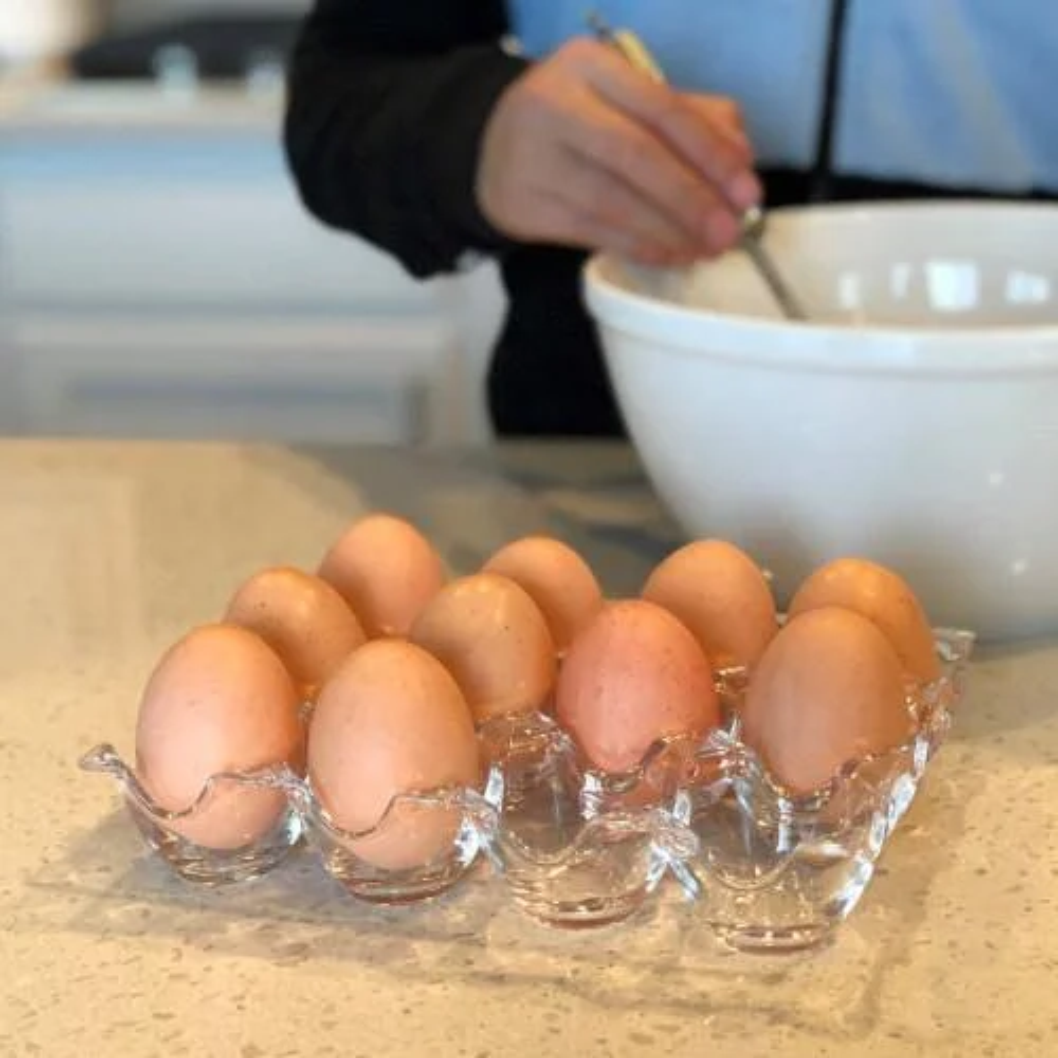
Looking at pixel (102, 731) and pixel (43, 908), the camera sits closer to pixel (43, 908).
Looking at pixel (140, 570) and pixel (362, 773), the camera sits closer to pixel (362, 773).
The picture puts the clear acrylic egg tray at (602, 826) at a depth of 72.4 cm.
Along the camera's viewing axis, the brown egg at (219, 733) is 73.9 cm out.
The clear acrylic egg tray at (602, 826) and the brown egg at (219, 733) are 10.6 cm apart.
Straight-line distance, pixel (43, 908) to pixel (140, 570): 28.8 cm.
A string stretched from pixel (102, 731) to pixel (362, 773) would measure 16.4 cm.
